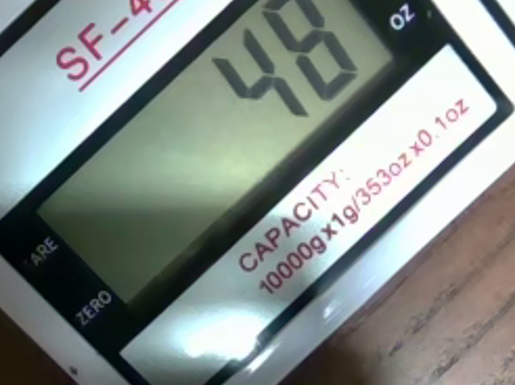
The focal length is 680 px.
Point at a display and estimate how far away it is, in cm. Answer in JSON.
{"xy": [153, 197], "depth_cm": 9.5}
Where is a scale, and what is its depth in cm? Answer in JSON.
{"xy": [183, 109], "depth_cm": 9.4}
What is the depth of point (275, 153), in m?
0.096
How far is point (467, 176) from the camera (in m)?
0.100
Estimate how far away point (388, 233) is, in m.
0.099
